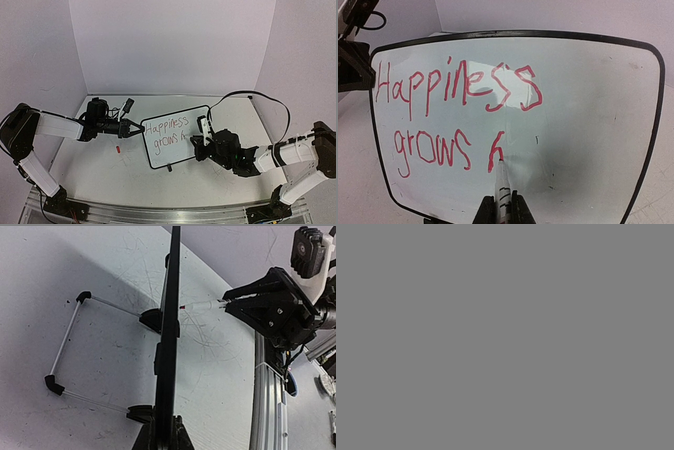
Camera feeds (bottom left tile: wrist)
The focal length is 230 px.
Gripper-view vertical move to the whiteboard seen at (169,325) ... up
